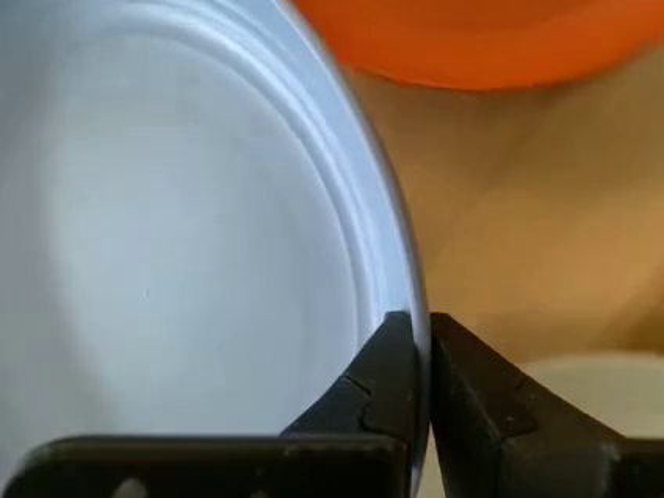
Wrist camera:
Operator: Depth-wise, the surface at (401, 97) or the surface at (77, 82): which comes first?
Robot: surface at (77, 82)
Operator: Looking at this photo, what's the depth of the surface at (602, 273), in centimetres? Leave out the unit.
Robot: 18.1
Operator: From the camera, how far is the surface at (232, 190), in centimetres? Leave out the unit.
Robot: 13.9
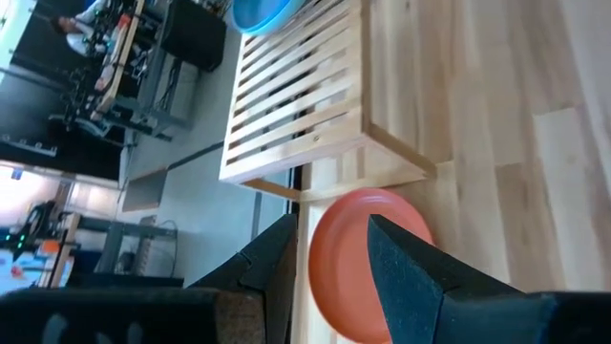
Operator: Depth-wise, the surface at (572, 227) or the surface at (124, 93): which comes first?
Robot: surface at (572, 227)
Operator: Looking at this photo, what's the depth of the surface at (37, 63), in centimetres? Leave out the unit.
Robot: 365.7
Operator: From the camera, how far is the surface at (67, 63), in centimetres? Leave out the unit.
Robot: 384.4
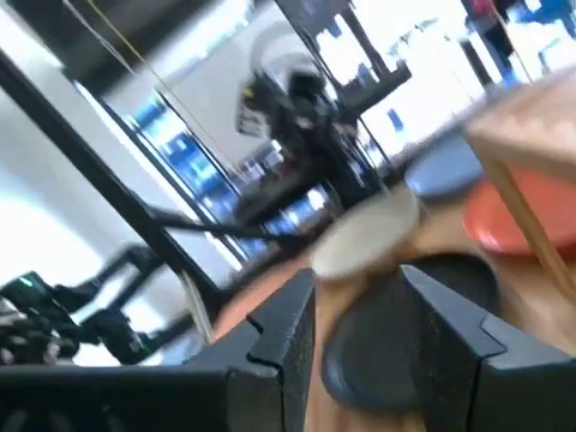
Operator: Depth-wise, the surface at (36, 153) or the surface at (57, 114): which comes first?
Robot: surface at (57, 114)
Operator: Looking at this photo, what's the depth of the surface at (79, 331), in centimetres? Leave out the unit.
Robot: 83.0
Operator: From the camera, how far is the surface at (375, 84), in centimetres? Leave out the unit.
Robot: 102.8
